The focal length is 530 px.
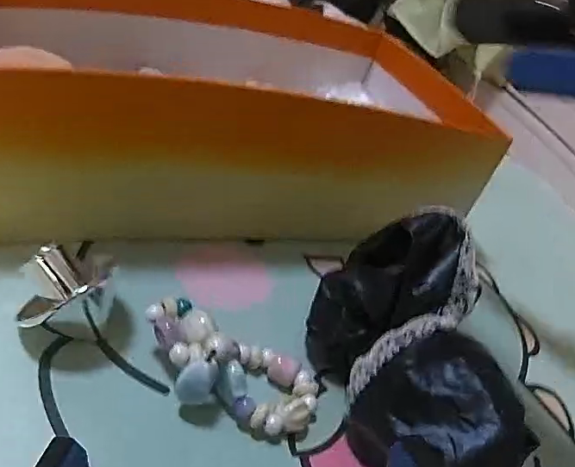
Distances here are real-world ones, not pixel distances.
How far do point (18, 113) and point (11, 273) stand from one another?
2.18 inches

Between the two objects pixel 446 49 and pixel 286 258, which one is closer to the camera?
pixel 286 258

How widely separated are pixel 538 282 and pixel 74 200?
0.246 metres

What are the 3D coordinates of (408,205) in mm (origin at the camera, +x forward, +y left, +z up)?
(235, -54, 13)

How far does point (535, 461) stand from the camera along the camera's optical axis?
0.170 meters

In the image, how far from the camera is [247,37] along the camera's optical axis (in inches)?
11.07

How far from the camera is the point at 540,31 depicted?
5.06 inches

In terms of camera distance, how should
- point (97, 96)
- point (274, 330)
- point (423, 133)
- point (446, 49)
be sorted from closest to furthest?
1. point (97, 96)
2. point (274, 330)
3. point (423, 133)
4. point (446, 49)

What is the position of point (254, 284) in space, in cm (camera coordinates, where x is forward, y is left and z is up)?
(19.3, 1.2, -1.9)

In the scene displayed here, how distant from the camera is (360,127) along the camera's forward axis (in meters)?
0.188

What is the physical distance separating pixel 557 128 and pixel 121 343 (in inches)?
41.71

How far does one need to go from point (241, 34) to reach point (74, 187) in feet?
0.527

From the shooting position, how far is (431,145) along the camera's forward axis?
0.212m

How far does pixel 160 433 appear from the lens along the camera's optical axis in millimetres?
132

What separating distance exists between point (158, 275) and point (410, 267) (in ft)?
0.281

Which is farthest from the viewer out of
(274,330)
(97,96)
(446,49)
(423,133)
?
(446,49)

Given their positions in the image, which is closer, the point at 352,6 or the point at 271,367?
the point at 271,367

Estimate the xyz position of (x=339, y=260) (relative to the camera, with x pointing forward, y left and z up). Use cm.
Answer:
(22.4, -2.2, -1.1)

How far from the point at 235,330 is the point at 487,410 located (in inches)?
3.31

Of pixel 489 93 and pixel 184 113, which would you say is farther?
pixel 489 93

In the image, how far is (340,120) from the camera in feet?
0.598

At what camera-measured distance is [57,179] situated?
0.498 ft

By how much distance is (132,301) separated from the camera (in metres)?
0.166
